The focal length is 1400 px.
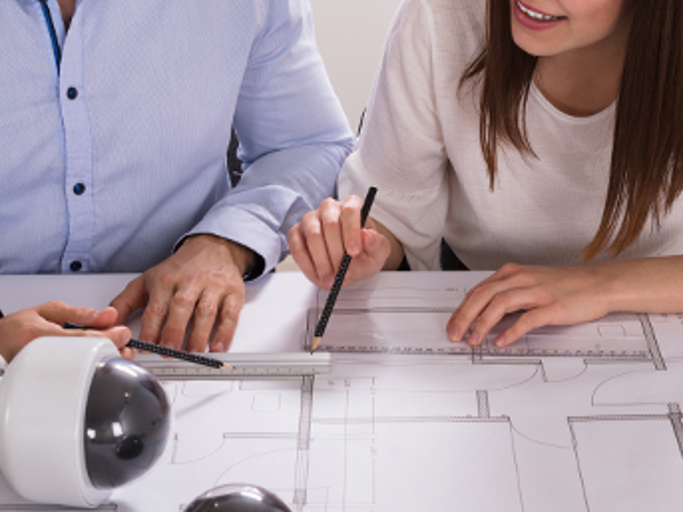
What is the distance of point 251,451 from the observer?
1.25 metres

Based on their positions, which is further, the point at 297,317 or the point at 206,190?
the point at 206,190

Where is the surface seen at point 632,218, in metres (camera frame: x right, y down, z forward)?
(0.34, -0.04, 1.63)

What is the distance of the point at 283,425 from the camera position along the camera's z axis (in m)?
1.29

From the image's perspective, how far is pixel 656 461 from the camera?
122 centimetres

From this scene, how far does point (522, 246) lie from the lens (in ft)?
5.93

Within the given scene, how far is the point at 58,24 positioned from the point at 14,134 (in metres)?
0.14

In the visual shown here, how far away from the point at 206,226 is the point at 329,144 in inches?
12.2

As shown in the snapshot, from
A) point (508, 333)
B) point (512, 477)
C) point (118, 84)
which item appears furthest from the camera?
point (118, 84)

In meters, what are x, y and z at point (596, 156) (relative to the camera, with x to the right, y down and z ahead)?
(0.32, -0.12, 1.73)

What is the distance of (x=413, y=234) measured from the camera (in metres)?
1.78

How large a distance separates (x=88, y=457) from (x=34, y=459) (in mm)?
44

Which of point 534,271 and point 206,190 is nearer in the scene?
point 534,271

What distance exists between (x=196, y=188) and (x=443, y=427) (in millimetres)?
642

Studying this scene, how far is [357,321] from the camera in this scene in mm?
1484

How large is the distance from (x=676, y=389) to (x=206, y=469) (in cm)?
45

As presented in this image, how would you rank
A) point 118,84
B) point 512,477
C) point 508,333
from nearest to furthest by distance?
point 512,477
point 508,333
point 118,84

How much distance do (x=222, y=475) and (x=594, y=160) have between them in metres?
0.73

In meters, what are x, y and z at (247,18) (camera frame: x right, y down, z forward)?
(-0.12, -0.30, 1.76)

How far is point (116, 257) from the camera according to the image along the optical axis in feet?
5.88

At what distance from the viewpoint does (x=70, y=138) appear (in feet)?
5.50

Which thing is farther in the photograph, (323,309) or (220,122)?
(220,122)

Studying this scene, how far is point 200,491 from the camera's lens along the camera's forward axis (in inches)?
47.2
